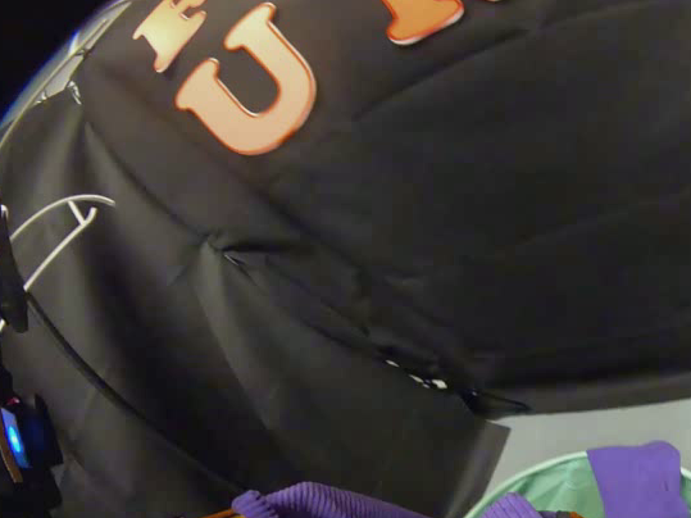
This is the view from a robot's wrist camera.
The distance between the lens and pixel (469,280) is 868 millimetres.
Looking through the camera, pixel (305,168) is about 830 millimetres away.
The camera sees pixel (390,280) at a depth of 966 millimetres.
